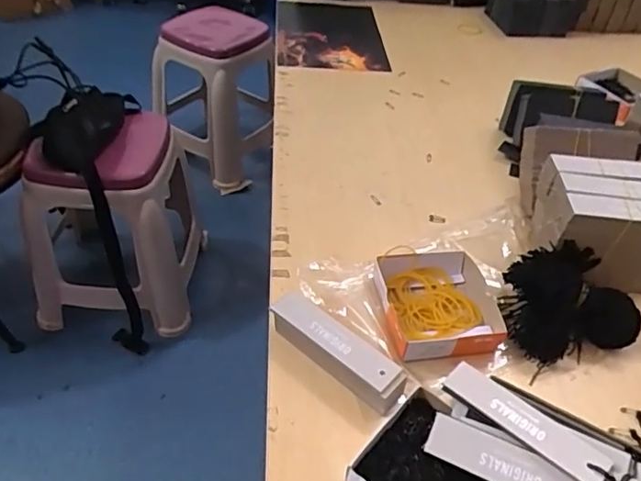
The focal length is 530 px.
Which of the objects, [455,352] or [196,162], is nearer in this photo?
[455,352]

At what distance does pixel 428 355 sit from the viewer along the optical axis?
0.491 metres

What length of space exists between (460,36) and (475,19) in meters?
0.059

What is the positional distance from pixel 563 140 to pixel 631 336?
22.3cm

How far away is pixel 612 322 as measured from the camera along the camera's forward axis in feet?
1.655

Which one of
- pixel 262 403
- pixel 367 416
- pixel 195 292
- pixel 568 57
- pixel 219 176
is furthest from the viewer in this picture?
pixel 219 176

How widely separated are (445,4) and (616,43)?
1.192ft

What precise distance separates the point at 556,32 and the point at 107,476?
1.303 meters

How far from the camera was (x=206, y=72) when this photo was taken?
1.717m

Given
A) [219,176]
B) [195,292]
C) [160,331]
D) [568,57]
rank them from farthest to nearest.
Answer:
[219,176]
[195,292]
[160,331]
[568,57]

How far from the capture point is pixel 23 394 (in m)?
1.279

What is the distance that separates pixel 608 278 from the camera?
0.555 metres

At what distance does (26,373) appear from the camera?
4.363 ft

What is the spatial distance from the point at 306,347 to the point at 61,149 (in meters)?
0.996

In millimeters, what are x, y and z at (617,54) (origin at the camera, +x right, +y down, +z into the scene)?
(626, -392, 1126)

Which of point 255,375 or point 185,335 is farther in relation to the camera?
point 185,335

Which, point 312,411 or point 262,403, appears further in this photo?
point 262,403

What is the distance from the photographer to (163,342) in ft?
4.533

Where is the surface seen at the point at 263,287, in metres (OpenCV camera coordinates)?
(-0.159, 0.131, 1.476)

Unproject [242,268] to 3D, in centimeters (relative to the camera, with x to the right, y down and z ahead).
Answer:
(-22.4, 8.1, 154.1)

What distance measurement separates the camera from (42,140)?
1.233 metres

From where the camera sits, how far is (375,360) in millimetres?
454

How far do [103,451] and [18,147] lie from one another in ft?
2.456
